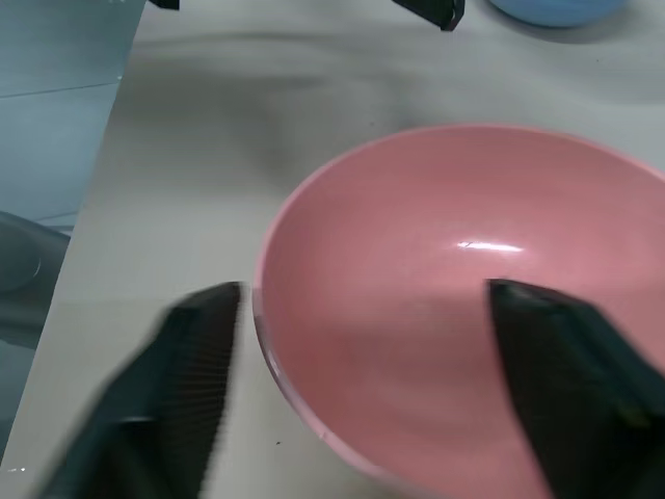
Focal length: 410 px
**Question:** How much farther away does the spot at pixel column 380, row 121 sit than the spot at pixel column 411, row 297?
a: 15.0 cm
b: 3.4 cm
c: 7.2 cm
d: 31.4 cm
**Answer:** c

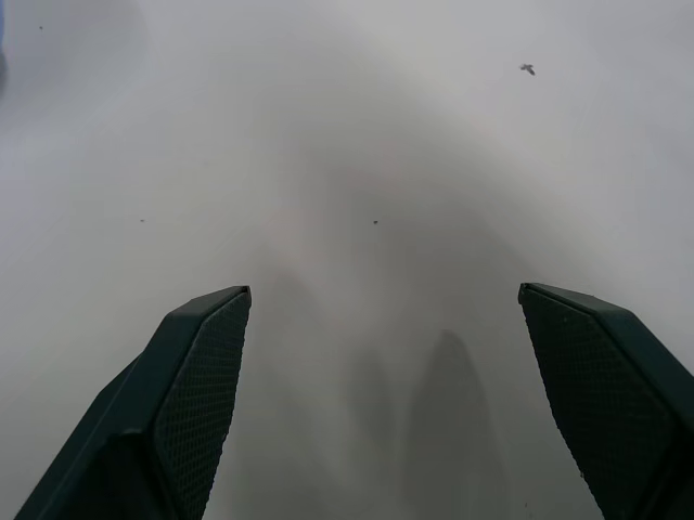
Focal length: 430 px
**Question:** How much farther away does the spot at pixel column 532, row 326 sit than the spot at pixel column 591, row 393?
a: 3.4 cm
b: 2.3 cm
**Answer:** b

